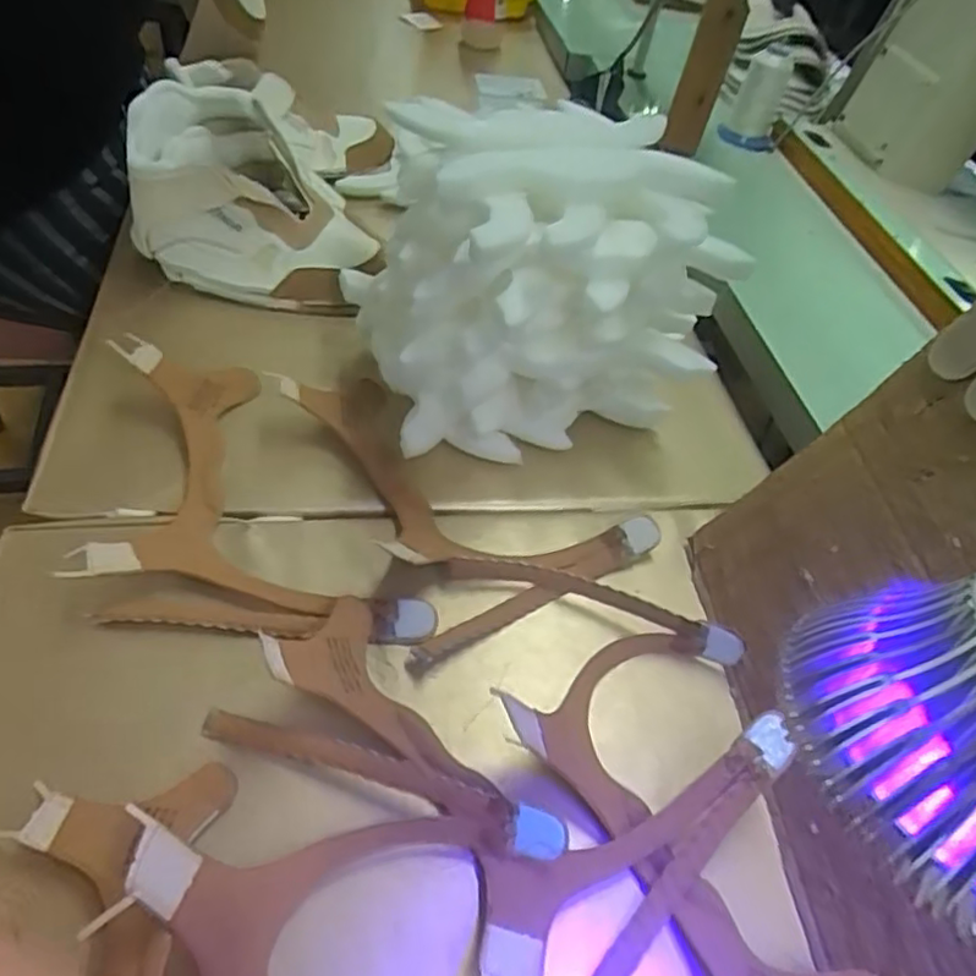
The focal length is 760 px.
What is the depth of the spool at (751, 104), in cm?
94.5
